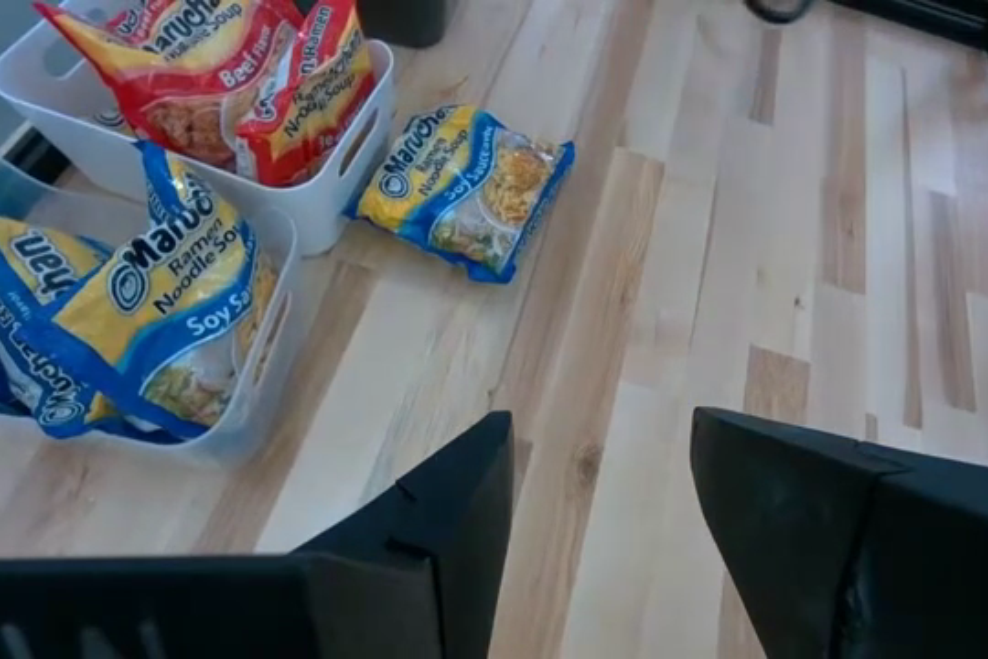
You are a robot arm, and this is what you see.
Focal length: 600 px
**Seen from the wrist camera, is moving the blue-trimmed crinkly plastic noodle packet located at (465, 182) toward the white bin located at (52, 99) a move to the right or to the left? Answer in JSON.**
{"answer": "left"}

**To reach the blue-trimmed crinkly plastic noodle packet, does the gripper need to move down or up in the image? Answer in JSON.**
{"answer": "up"}

